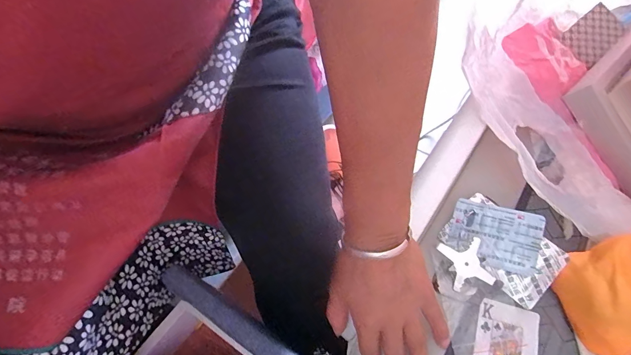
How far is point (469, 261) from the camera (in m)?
0.343
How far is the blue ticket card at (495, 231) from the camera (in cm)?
34.4
